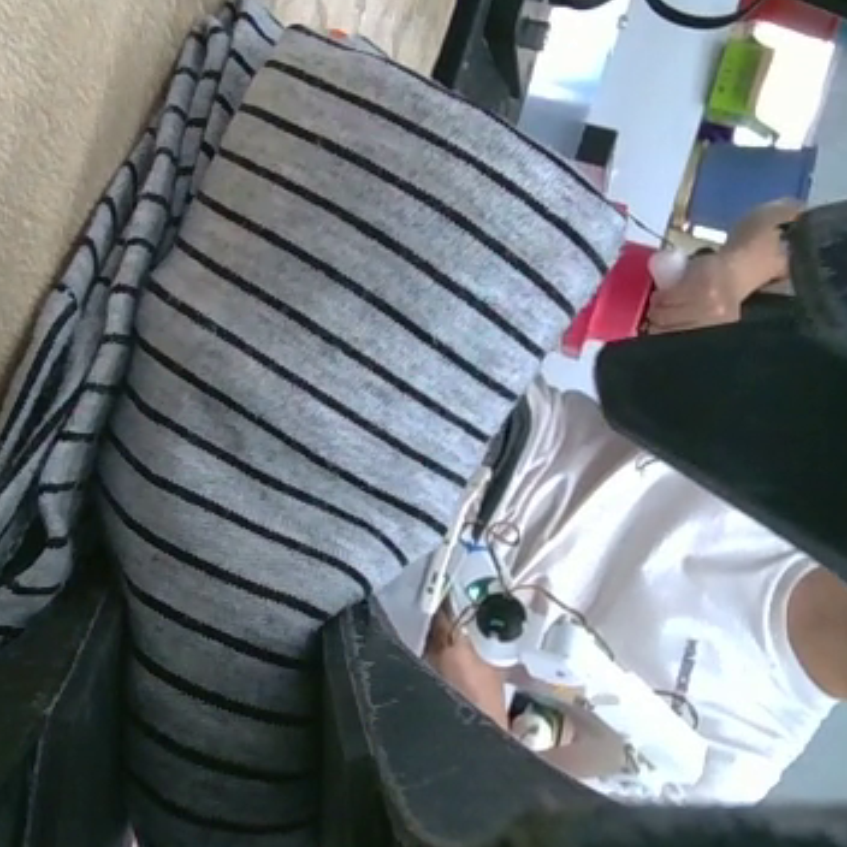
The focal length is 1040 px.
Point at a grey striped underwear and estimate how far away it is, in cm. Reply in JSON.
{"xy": [342, 251], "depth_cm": 11.4}
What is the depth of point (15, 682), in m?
0.094
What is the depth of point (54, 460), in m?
0.118
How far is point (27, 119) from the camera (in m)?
0.109
